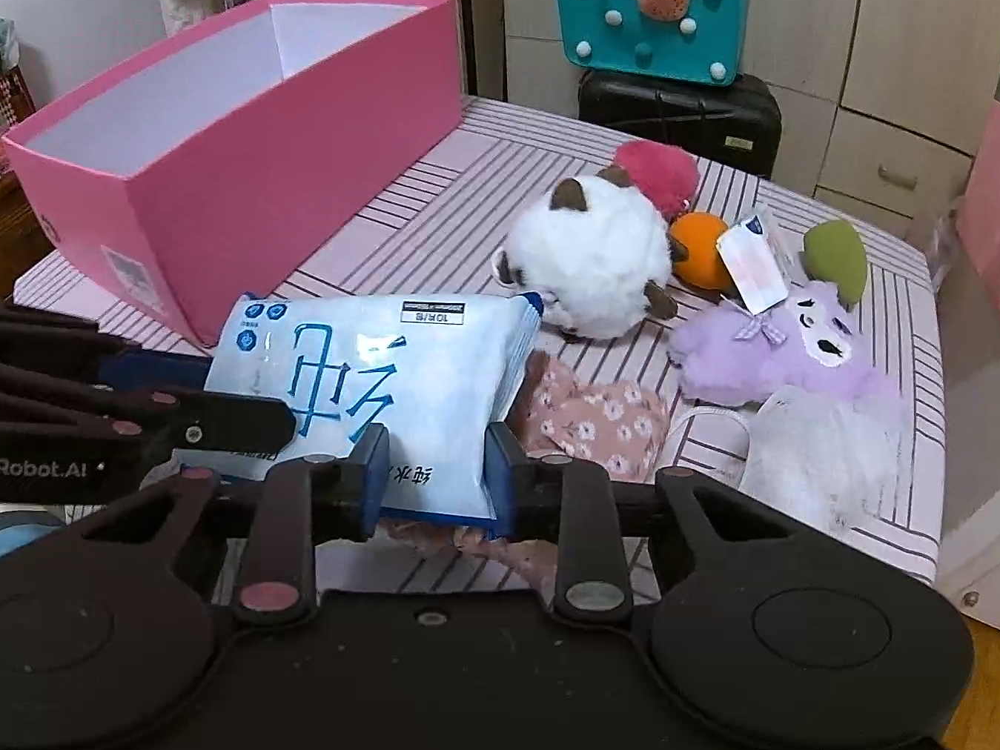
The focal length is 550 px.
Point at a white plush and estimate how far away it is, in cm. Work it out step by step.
Position in the image: (597, 265)
Edge pixels: (536, 200), (644, 317)
Apparent size = sqrt((644 - 536)^2 + (317 - 200)^2) = 159 px
Actual size ≈ 7.1 cm
Depth = focal length * actual size / apparent size = 550 * 7.1 / 159 = 24.6 cm
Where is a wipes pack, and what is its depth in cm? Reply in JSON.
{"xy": [432, 369], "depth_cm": 16.6}
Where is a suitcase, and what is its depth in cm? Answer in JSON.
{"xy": [729, 125], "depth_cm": 74.0}
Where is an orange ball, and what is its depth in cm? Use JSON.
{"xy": [696, 229], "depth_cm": 25.5}
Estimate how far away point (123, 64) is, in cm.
33.3
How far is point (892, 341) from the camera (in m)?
0.24
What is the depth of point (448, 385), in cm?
16.2
